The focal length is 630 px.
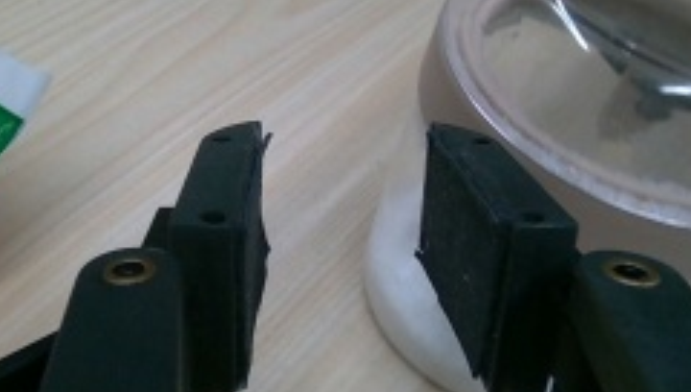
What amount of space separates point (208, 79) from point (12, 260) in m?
0.10

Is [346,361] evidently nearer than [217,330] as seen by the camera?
No

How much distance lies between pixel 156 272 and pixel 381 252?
115mm

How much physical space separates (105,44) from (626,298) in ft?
0.74

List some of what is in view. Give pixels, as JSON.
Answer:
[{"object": "jar", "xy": [643, 102]}]

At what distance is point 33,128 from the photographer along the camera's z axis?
8.36 inches

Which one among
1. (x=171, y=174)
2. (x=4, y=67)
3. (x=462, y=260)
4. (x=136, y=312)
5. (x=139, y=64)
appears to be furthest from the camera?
(x=139, y=64)

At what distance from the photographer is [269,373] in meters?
0.17

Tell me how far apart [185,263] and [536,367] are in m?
0.05

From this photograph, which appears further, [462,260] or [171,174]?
[171,174]

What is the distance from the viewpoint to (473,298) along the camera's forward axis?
8.9cm

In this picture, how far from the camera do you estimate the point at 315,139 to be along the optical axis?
0.750 feet

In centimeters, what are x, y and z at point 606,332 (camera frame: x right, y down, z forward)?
(2.7, 1.4, 6.8)

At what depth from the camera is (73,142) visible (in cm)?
21.1

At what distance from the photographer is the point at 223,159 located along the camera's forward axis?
95mm

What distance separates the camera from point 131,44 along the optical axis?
0.803 ft

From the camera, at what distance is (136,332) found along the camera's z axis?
6.3 cm

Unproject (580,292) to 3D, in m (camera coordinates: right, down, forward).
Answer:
(0.027, 0.011, 0.076)
